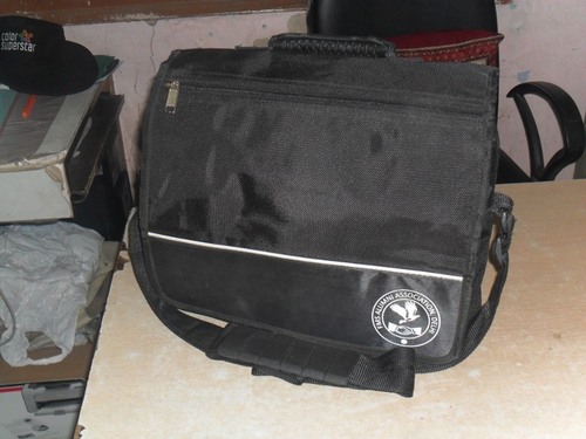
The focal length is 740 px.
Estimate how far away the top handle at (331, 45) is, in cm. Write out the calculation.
Endpoints: (268, 41), (395, 48)
Actual size ≈ 14.2 cm
Size in pixels = √((395 - 268)² + (48 - 41)²) = 127 px
Depth = focal length · actual size / size in pixels = 740 · 14.2 / 127 = 82.7 cm
